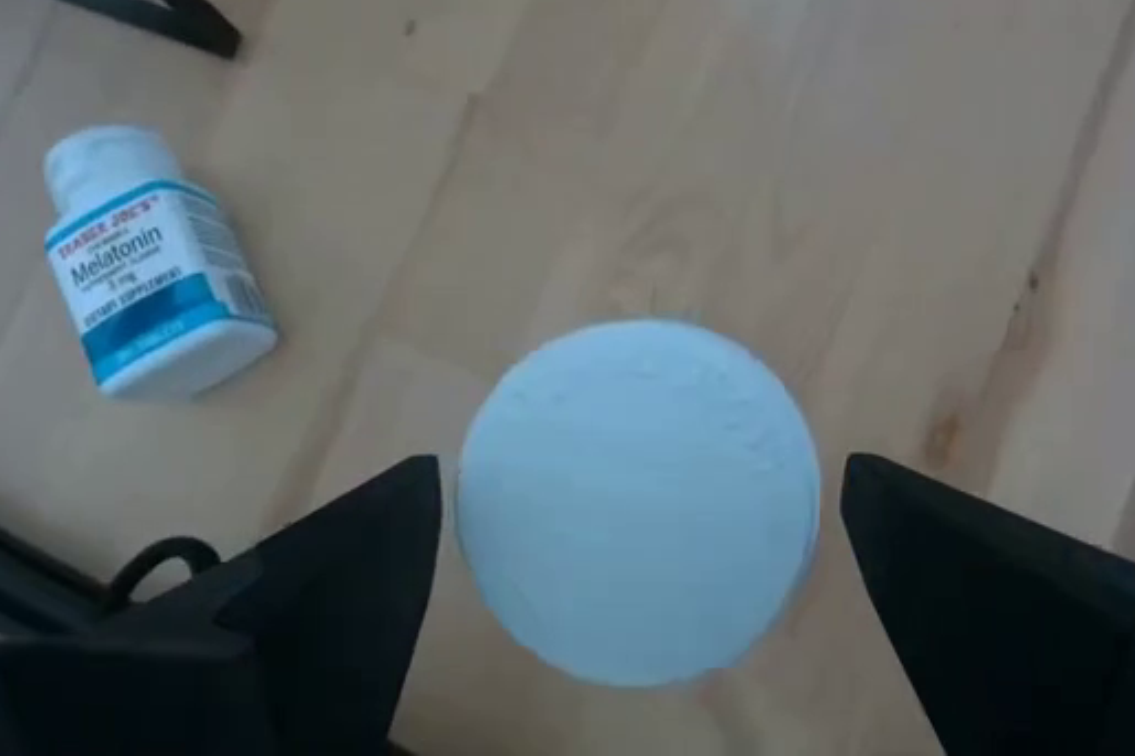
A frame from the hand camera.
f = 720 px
[request] Which way should the camera pan to push the melatonin bottle @ x=148, y=294 out of the frame as quickly as possible: left or right?
[reply] Right
[request] Which direction of camera yaw, right or left, would bring the melatonin bottle @ x=148, y=294 closer to the middle of the image?
[reply] Left
